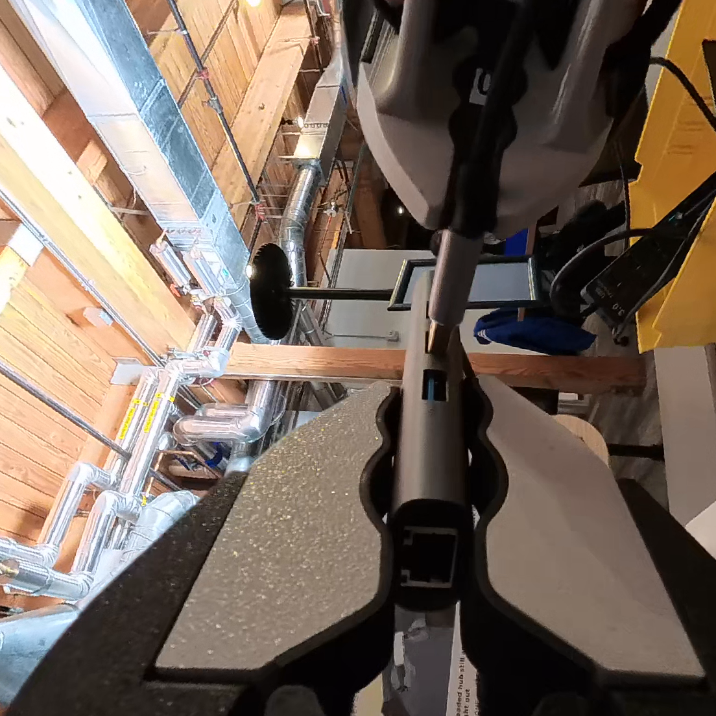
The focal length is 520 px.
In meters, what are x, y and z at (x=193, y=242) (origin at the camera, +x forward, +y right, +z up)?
(3.333, -0.904, 0.636)

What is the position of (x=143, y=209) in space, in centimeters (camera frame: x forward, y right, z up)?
(388.3, -136.2, 94.1)

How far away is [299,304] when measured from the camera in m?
4.23

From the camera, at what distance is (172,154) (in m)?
2.95

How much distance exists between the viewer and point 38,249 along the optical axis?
2853 mm

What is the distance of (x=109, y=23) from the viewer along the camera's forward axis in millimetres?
2519

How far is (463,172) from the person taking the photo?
0.11 meters

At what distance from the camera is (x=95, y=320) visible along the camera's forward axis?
329.6 centimetres

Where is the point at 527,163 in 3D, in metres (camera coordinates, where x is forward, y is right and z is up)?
(0.117, 0.039, 0.042)

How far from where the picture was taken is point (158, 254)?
3.25 meters

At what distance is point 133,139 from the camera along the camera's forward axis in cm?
283.8

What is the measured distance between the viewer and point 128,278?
3.07 m
